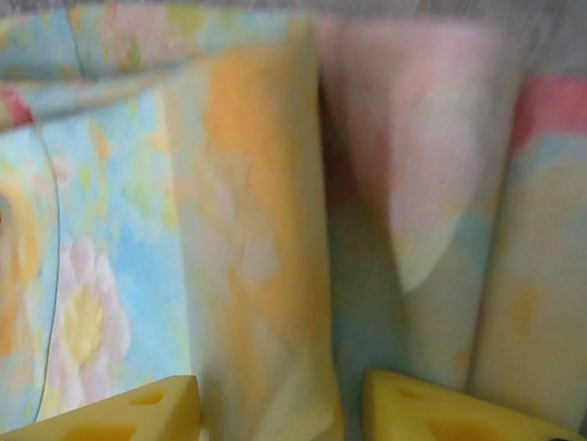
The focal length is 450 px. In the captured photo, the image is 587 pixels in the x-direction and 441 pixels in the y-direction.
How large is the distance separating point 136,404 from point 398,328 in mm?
51

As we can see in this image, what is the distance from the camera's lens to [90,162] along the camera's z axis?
0.146 metres

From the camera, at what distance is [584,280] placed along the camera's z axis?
77 mm

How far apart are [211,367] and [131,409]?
2.0 centimetres

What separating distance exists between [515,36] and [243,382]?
8.3cm

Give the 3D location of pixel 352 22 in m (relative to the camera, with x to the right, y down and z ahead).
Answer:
(0.013, -0.043, 0.099)

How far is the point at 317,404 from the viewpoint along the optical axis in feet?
0.277

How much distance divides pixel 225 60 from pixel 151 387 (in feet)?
0.211

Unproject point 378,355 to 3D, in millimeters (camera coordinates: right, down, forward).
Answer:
(18, 28, 94)

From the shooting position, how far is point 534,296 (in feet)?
0.263

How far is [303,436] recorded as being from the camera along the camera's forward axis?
84mm

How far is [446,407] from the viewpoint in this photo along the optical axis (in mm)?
75

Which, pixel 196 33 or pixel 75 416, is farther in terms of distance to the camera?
pixel 196 33

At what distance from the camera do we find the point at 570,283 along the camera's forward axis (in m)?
0.078

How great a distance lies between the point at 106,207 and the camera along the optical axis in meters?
0.144

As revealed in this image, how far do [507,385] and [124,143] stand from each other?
117 millimetres

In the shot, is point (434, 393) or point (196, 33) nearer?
point (434, 393)

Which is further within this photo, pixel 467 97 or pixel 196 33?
pixel 196 33

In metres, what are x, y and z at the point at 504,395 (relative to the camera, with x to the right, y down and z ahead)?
(0.038, 0.032, 0.082)

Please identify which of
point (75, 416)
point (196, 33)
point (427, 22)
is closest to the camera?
point (75, 416)

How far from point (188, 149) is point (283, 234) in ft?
0.092

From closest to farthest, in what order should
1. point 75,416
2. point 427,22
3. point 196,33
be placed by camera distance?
point 75,416 → point 427,22 → point 196,33

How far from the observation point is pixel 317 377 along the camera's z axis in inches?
3.34
